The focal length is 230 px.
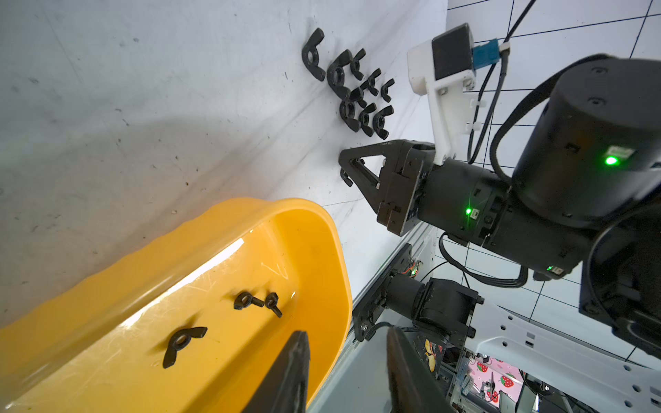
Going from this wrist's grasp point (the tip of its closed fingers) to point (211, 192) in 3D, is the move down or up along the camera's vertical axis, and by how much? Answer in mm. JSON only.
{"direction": "up", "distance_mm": 59}

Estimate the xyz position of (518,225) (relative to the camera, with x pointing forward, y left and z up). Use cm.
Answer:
(15.6, -12.1, -1.2)

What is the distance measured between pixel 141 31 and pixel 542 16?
51.7cm

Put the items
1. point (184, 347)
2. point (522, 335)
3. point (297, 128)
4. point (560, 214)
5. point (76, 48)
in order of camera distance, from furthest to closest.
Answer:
point (522, 335) > point (297, 128) > point (184, 347) > point (560, 214) > point (76, 48)

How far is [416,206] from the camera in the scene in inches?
7.50

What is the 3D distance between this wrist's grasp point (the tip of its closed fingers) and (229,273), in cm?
10.8

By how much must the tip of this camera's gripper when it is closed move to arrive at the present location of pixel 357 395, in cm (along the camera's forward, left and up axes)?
(31.5, -3.4, -26.3)

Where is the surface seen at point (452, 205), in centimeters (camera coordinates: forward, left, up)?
(17.8, -8.7, 0.1)

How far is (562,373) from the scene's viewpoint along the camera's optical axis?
28.4 cm

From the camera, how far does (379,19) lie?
0.849ft

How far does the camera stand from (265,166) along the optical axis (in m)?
0.19

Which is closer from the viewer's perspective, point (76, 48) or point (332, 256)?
point (76, 48)

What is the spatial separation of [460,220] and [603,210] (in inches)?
2.84

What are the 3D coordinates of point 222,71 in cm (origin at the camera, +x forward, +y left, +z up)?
(14.6, 7.3, 8.0)

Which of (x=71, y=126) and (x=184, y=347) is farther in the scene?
(x=184, y=347)

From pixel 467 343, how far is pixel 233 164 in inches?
14.44

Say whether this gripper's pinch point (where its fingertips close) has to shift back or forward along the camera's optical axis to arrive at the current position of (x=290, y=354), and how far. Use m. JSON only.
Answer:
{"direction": "back", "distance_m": 0.021}

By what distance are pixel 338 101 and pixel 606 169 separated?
20.0 centimetres

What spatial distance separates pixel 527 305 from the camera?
1.921 ft

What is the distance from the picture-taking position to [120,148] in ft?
0.38

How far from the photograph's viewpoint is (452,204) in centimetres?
17.8

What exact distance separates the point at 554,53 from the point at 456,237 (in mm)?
399

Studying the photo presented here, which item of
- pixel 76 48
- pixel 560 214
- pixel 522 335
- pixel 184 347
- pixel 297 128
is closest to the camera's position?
pixel 76 48

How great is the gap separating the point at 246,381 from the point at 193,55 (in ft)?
0.73

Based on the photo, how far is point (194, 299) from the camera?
0.507 ft

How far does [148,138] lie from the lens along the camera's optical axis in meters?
0.12

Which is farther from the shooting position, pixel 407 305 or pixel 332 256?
pixel 407 305
